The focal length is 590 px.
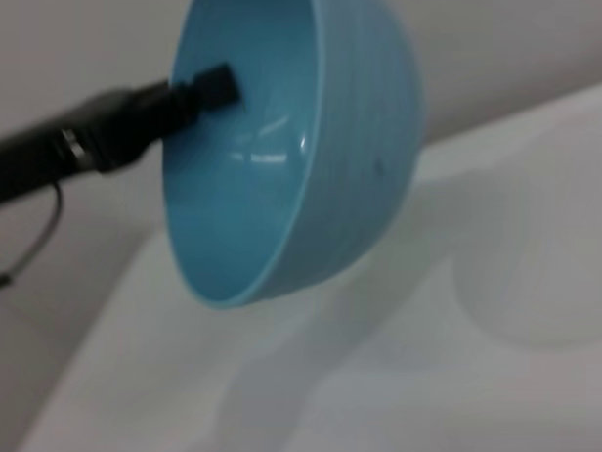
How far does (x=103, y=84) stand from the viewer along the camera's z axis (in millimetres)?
596

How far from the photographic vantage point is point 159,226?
0.78 metres

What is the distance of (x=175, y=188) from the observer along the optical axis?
377 millimetres

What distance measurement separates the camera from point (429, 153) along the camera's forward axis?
51.2cm

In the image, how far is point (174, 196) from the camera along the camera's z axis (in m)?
0.38

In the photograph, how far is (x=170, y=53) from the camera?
0.55 metres

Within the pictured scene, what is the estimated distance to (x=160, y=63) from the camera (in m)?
0.56

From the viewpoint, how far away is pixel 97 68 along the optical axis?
583 mm
